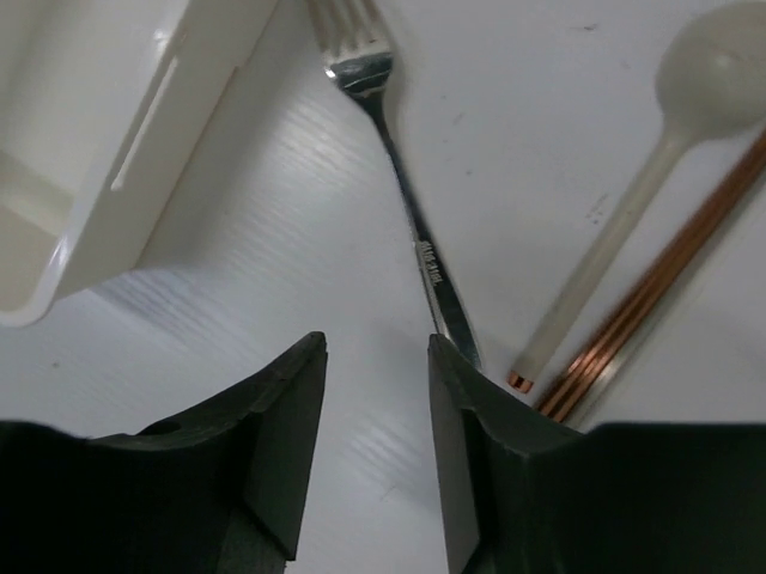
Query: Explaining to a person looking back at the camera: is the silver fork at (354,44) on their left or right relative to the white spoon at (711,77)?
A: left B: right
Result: B
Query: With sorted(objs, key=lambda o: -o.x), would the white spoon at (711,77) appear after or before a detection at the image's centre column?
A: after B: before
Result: B
